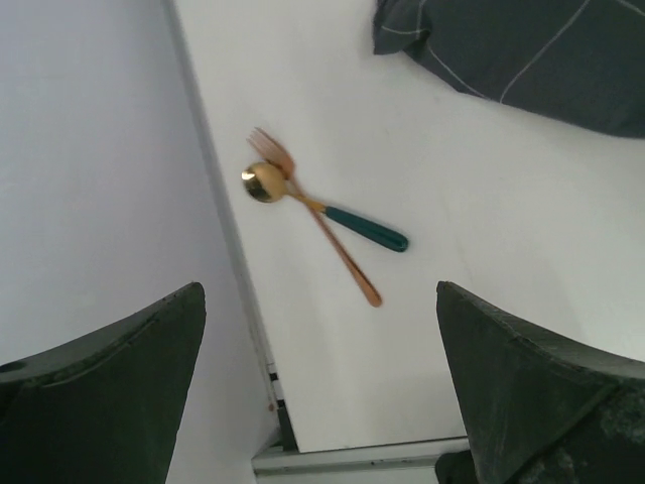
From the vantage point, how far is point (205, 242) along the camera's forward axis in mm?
480

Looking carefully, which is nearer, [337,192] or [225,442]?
[337,192]

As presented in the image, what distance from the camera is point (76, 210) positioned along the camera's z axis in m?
0.368

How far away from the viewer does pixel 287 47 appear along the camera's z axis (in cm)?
39.4

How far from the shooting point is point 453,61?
287 mm

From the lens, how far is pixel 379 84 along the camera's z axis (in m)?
0.341

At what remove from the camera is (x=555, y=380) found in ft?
0.241

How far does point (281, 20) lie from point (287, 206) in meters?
0.190

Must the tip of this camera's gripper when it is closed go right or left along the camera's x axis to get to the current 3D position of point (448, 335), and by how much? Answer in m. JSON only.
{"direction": "right", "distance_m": 0.045}

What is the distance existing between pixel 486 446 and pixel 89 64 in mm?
517

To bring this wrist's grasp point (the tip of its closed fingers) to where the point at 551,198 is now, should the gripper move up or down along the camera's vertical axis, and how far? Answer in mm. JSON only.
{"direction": "up", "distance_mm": 50}

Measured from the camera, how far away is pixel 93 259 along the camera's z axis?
36.6cm

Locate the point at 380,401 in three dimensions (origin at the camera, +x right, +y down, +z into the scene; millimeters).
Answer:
(49, 141, 346)

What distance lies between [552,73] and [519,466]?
0.250 metres

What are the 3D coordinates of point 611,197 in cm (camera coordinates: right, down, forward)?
(18.7, -3.0, 25.3)

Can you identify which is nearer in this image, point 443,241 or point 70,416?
point 70,416

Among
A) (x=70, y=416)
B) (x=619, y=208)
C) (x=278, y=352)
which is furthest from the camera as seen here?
(x=278, y=352)

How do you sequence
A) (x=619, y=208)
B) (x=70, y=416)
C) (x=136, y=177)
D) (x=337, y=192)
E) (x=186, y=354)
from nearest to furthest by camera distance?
(x=70, y=416), (x=186, y=354), (x=619, y=208), (x=337, y=192), (x=136, y=177)

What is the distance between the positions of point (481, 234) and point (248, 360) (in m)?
0.311

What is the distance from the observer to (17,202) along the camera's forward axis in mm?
331

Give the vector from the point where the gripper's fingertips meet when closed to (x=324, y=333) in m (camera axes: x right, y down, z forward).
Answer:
(0.001, 0.068, 0.228)

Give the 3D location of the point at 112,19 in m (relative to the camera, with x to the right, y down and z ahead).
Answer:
(-0.264, -0.277, 0.481)

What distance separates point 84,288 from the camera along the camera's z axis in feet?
1.151

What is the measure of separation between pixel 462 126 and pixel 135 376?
28.7cm

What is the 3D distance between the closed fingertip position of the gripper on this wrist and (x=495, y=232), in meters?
0.195

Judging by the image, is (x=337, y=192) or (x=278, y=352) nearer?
(x=337, y=192)

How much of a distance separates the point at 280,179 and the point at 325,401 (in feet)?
0.723
